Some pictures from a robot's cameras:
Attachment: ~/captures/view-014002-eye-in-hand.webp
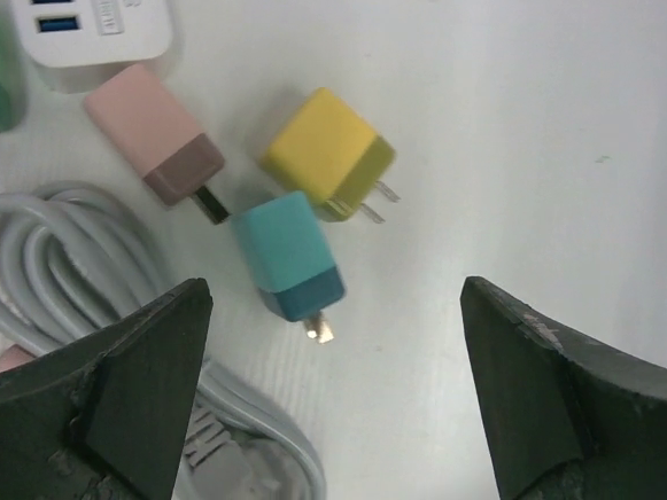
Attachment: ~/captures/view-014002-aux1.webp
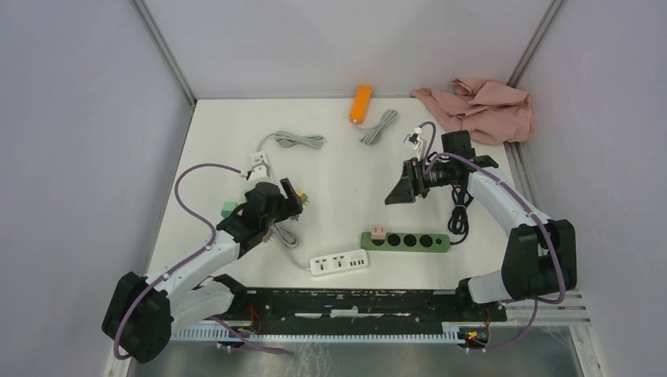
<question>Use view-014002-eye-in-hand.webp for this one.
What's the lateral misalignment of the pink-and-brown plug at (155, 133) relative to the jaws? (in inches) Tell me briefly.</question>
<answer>Approximately 2.4 inches left.</answer>
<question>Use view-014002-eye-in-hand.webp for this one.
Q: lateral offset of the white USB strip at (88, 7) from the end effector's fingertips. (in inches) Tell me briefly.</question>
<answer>It comes to 3.3 inches left.</answer>
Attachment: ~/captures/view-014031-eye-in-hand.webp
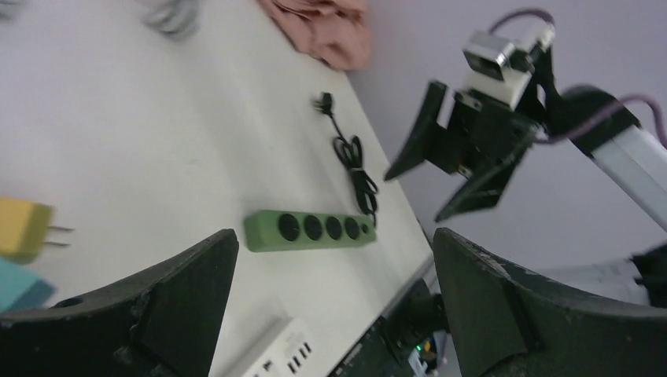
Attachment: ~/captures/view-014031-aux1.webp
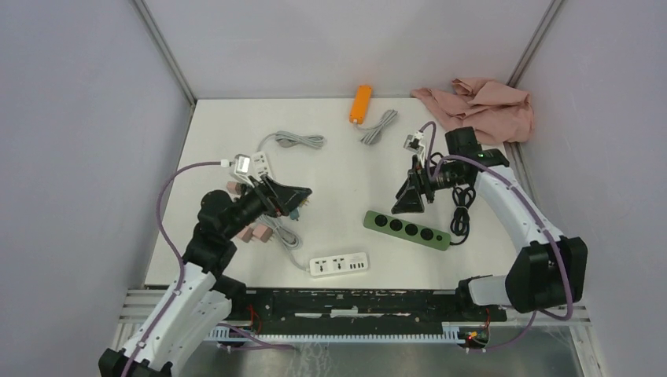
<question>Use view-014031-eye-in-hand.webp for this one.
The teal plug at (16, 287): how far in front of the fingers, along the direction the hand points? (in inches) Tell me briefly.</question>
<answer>0.3 inches from the fingertips.</answer>
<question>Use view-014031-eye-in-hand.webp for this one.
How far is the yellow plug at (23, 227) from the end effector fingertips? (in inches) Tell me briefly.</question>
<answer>That's about 9.2 inches.</answer>
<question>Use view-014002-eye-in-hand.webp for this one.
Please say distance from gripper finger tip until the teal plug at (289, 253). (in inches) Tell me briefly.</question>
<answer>About 1.6 inches straight-line.</answer>
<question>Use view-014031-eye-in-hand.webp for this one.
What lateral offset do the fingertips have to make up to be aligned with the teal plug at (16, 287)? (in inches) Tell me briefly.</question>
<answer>About 7.9 inches left.</answer>
